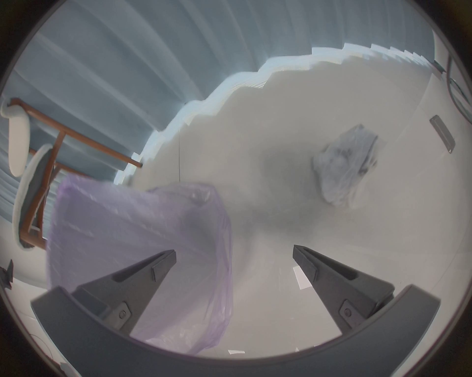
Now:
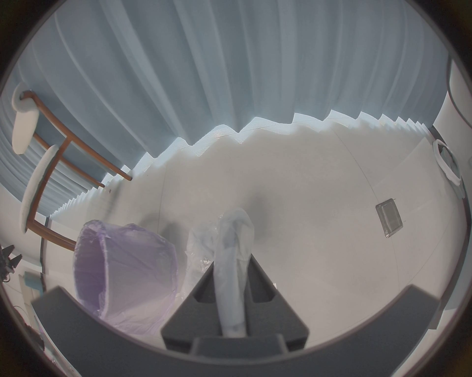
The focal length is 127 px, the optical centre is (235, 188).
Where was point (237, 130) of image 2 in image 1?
[255, 69]
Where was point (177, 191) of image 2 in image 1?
[198, 151]
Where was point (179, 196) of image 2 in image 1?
[202, 156]
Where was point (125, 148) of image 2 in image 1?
[128, 130]
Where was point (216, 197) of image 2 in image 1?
[255, 137]
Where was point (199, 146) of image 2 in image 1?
[213, 103]
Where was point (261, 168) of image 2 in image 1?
[302, 95]
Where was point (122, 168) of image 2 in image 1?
[131, 157]
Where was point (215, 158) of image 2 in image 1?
[237, 104]
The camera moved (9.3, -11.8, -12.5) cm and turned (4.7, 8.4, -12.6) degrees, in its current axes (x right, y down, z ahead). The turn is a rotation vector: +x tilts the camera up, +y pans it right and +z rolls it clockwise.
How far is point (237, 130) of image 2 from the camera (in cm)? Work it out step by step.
Match in image 1: (255, 69)
Lens distortion: too large to triangulate
Depth ~ 52.1 cm
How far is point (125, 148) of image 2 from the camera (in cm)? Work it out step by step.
Match in image 1: (128, 130)
Lens distortion: too large to triangulate
Depth ~ 49.9 cm
